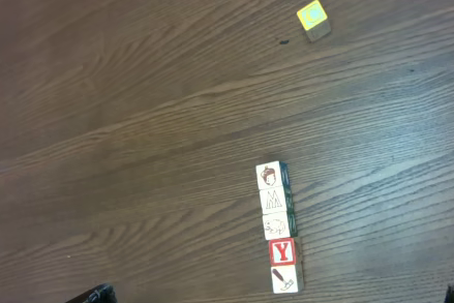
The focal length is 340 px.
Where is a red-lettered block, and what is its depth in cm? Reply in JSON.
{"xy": [282, 245], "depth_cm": 38.6}
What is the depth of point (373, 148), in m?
0.39
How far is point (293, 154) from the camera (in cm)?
42.4
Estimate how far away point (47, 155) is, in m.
0.57
